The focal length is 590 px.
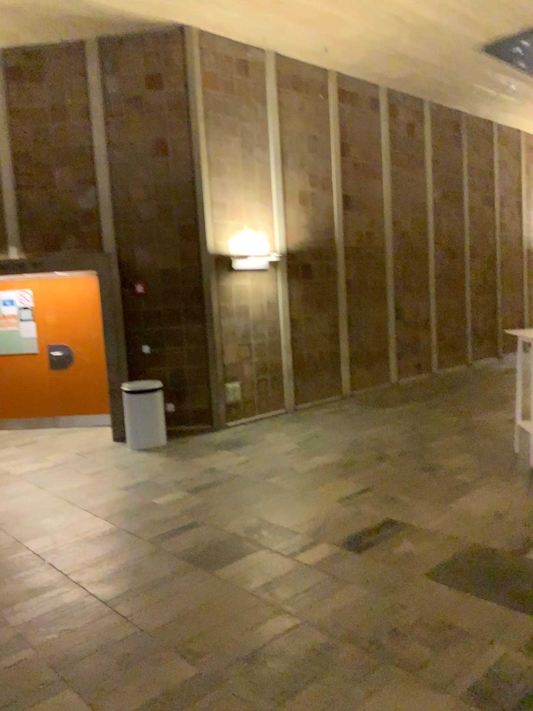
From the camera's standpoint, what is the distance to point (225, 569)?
3506 mm

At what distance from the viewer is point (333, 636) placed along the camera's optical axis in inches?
109

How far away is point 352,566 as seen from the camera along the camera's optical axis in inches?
136

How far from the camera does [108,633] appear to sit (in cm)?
293

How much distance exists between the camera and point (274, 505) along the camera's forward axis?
4500 mm

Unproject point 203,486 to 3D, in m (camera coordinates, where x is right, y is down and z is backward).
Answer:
(-0.53, 1.17, -4.99)

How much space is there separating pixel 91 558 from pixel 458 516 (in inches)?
96.5

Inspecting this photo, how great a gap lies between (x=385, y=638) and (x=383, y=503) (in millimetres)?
1733

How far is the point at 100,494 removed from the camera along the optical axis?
4.86 meters

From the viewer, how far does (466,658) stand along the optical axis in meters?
2.56

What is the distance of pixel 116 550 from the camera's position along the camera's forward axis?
3852mm

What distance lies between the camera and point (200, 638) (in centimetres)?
284

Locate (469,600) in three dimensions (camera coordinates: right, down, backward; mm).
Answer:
(1043, 1290, -3016)

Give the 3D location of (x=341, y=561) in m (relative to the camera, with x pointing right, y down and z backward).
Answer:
(0.46, 1.27, -3.53)

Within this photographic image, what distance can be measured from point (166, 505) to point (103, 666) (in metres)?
1.90
